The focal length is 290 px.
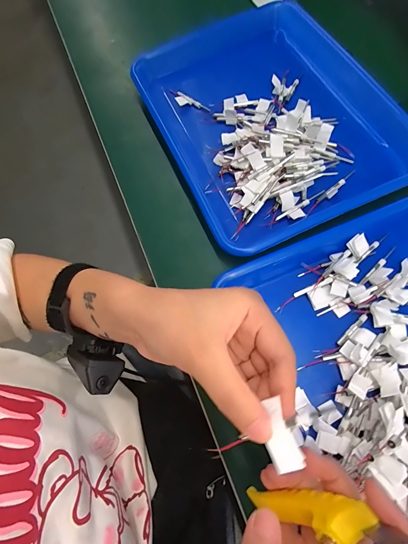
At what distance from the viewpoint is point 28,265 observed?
0.908ft

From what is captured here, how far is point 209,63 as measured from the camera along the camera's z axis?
17.19 inches

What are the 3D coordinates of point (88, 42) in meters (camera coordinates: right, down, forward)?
(-0.189, -0.370, 0.482)

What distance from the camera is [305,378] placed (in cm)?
26.4

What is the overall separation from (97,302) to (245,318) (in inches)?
4.26

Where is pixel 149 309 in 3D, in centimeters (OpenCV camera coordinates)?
(-3.4, 2.4, 18.0)

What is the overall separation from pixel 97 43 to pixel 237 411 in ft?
1.925

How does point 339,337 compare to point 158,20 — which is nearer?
point 339,337

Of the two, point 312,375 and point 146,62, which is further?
point 146,62

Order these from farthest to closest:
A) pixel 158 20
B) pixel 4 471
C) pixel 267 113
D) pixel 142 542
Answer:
pixel 158 20
pixel 267 113
pixel 142 542
pixel 4 471

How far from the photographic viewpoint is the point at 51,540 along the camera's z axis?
0.569 ft

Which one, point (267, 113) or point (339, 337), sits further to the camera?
point (267, 113)

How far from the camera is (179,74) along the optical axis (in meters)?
0.432

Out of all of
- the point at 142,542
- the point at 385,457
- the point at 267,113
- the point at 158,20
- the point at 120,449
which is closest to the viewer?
the point at 385,457

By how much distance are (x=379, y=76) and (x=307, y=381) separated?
6.211 feet

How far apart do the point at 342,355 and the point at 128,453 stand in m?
0.236

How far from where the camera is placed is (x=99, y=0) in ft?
2.827

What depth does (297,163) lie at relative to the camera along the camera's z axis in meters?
0.328

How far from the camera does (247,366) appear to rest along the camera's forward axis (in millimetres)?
204

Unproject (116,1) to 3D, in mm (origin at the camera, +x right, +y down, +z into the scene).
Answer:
(-263, -811, 899)

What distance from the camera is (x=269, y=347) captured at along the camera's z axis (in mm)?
175

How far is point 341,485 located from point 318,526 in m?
0.025

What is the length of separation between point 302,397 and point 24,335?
0.270m
